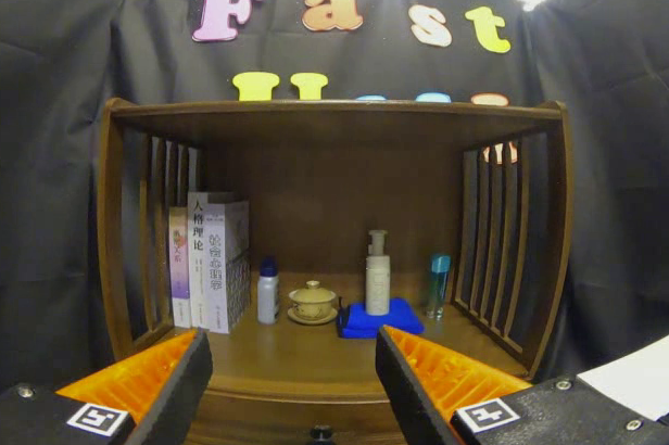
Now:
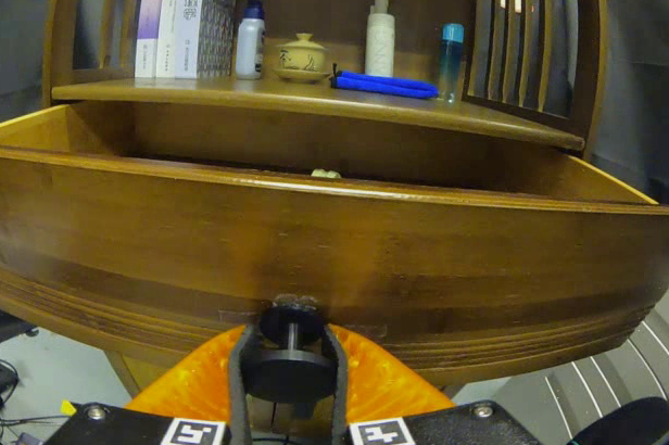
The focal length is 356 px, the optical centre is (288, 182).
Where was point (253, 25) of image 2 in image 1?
[270, 283]
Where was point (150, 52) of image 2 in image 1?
[185, 308]
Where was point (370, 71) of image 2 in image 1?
[370, 307]
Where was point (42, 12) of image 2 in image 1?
[62, 201]
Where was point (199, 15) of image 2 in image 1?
[224, 284]
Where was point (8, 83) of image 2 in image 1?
[39, 270]
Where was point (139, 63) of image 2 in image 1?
[177, 316]
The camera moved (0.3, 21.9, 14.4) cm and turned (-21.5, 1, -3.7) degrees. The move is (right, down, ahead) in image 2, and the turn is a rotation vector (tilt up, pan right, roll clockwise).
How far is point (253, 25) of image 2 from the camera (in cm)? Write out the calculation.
Match in image 1: (270, 283)
Lens distortion: too large to triangulate
Depth ≈ 45.2 cm
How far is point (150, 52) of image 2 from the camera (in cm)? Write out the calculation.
Match in image 1: (185, 308)
Lens distortion: too large to triangulate
Depth ≈ 42.9 cm
